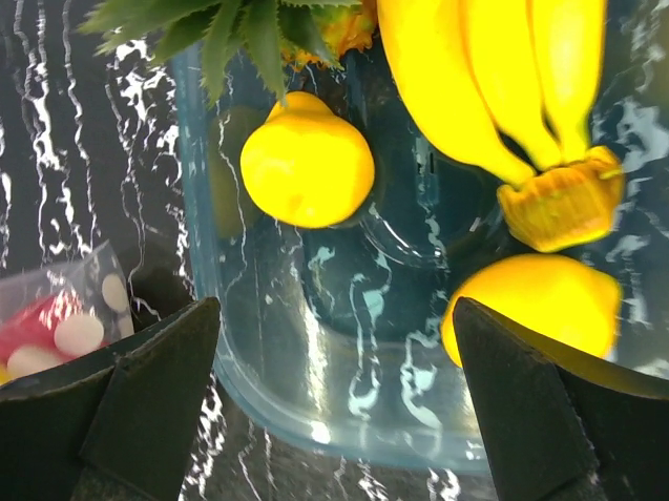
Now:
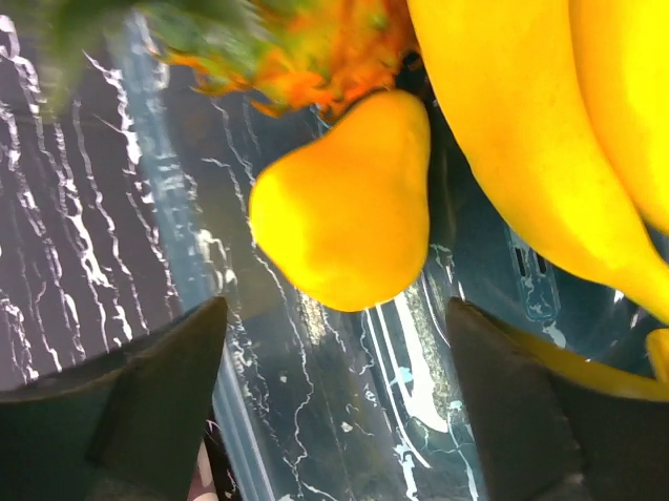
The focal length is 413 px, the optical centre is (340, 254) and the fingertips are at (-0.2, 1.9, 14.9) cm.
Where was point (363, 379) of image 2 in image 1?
[291, 257]
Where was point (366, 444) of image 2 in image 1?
[282, 315]
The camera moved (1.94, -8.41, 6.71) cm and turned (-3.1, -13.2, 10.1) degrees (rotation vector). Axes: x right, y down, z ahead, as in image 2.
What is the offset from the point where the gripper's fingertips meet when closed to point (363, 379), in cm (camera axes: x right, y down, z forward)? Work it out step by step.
Same point in image 1: (291, 257)
Lens distortion: small
Without the rotation = (291, 257) rotated by (3.1, 13.2, -10.1) degrees = (385, 235)
Shift in y = 235 - 379 = -144 px
Pixels from centre = 235 - 254 = -19 px
Depth = (focal length * move down - pixels from centre * move ahead) / shift = (413 * (-8.41) - (-19) * 6.71) / (-144) = (-3473.33 - (-127.49)) / (-144) = -3345.84 / (-144) = 23.2 cm
Right of the camera = (x - centre x) * depth / focal length = (363 - 340) * 23.2 / 413 = 1.3 cm
Down from the camera = (y - centre y) * depth / focal length = (379 - 254) * 23.2 / 413 = 7.0 cm
Offset = (right, down, depth) - fingertips = (1.3, 7.0, 23.2) - (-0.2, 1.9, 14.9) = (1.5, 5.1, 8.3) cm
If I closed now, would that point be between the fingertips? no
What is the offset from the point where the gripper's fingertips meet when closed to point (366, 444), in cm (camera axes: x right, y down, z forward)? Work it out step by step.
Same point in image 1: (282, 315)
Lens distortion: small
Without the rotation = (282, 315) rotated by (3.1, 13.2, -10.1) degrees = (387, 293)
Shift in y = 293 - 444 = -151 px
Pixels from centre = 293 - 254 = 39 px
Depth = (focal length * move down - pixels from centre * move ahead) / shift = (413 * (-8.41) - 39 * 6.71) / (-151) = (-3473.33 - 261.69) / (-151) = -3735.02 / (-151) = 24.7 cm
Right of the camera = (x - centre x) * depth / focal length = (366 - 340) * 24.7 / 413 = 1.6 cm
Down from the camera = (y - centre y) * depth / focal length = (444 - 254) * 24.7 / 413 = 11.4 cm
Offset = (right, down, depth) - fingertips = (1.6, 11.4, 24.7) - (-0.2, 1.9, 14.9) = (1.8, 9.5, 9.8) cm
If I closed now, would that point be between the fingertips? no
